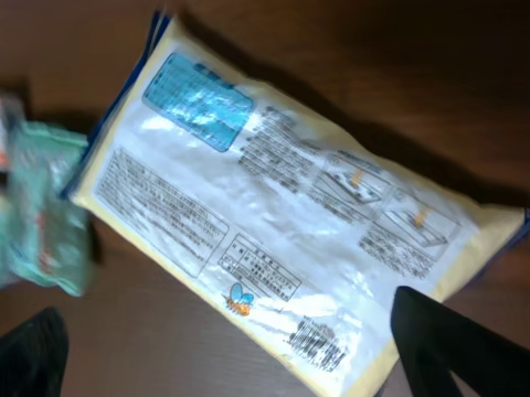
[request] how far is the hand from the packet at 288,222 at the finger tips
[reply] 9.2 cm.
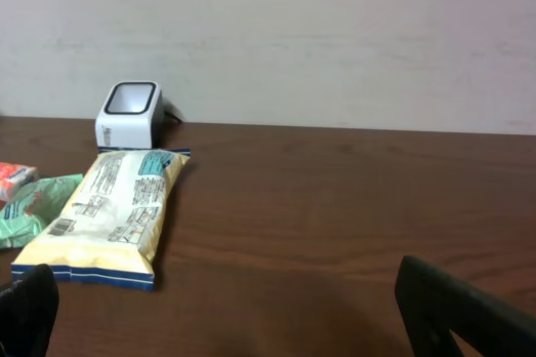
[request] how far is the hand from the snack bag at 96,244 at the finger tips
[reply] 23.2 cm.
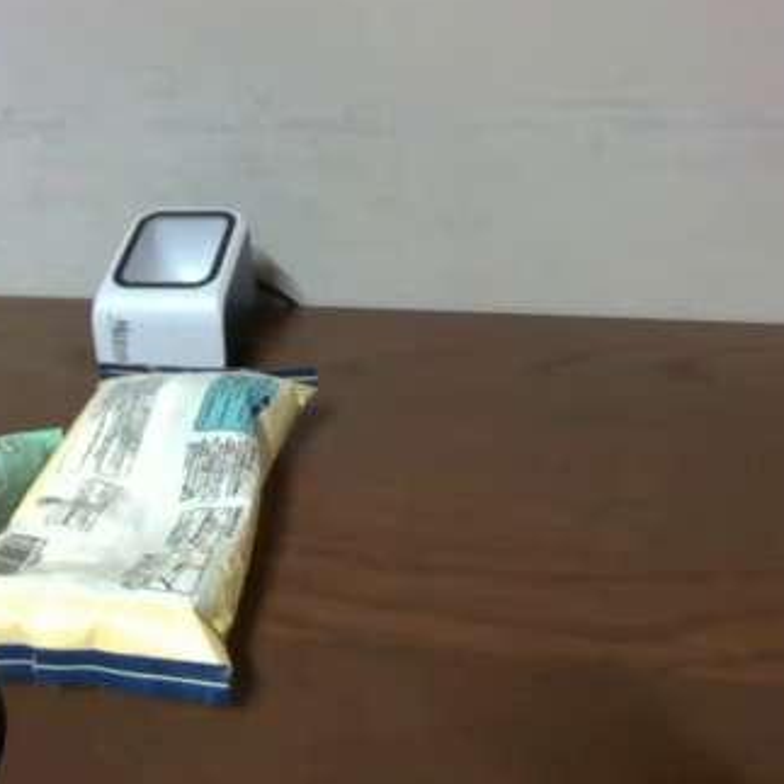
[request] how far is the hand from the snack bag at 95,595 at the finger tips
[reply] 23.2 cm.
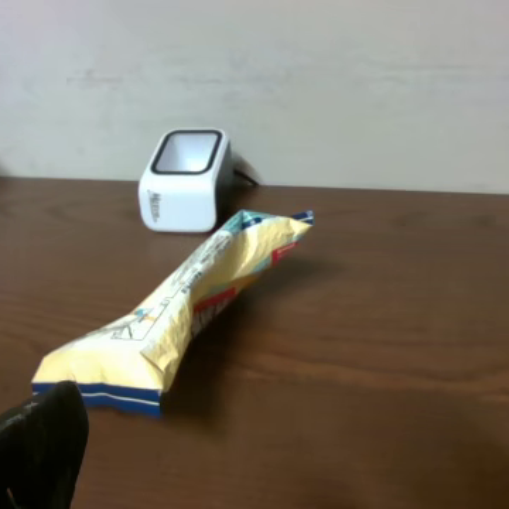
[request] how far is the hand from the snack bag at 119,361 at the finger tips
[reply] 21.2 cm.
